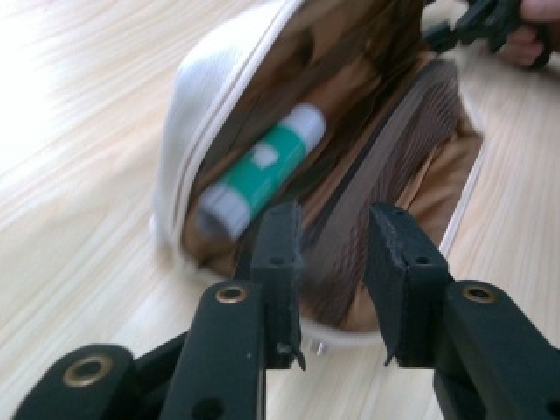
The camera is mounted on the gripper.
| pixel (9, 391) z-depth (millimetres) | 145 |
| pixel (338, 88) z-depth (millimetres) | 248 |
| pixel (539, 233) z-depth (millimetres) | 234 |
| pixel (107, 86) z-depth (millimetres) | 249 |
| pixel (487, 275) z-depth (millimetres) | 209 |
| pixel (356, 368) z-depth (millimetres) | 168 |
